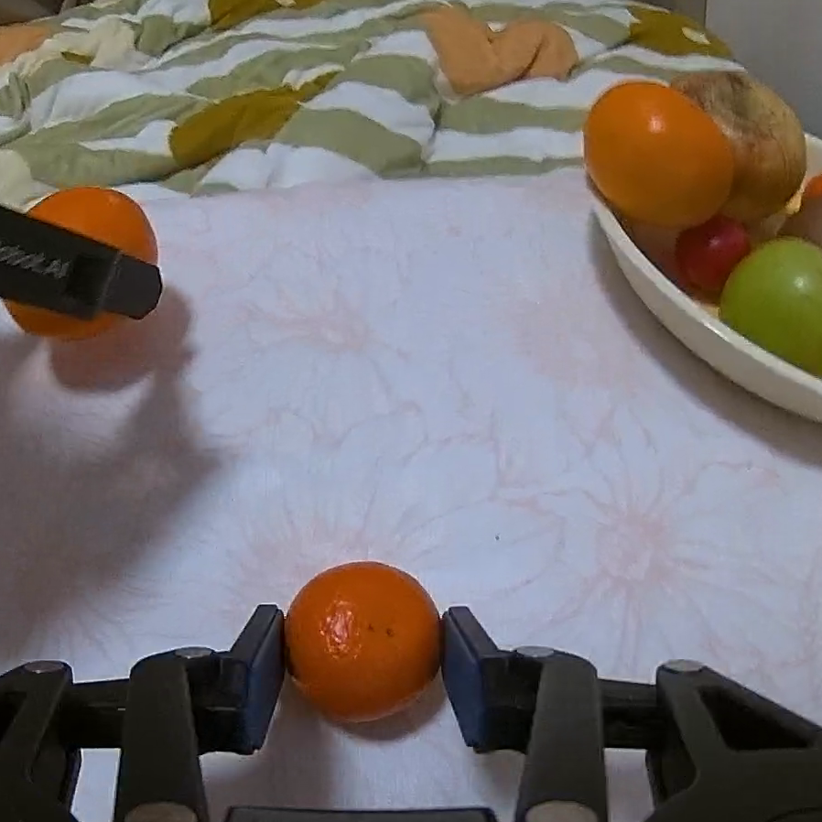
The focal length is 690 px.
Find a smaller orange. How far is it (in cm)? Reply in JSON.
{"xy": [362, 639], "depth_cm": 13.0}
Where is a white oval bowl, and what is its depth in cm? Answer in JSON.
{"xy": [797, 378], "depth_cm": 17.7}
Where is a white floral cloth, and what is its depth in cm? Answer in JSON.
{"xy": [440, 410], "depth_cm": 22.0}
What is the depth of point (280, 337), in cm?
24.2
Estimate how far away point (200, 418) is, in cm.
22.3
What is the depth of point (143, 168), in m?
0.637
